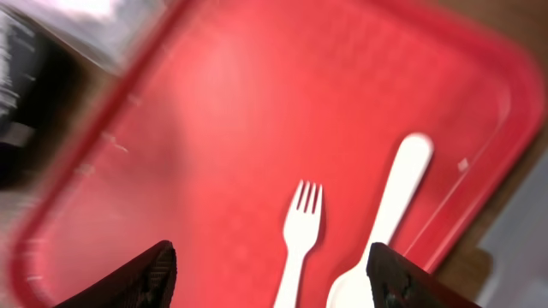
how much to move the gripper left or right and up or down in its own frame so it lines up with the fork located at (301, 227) Right by 2.2 cm and down by 6.6 cm.
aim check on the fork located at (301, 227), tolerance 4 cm No.
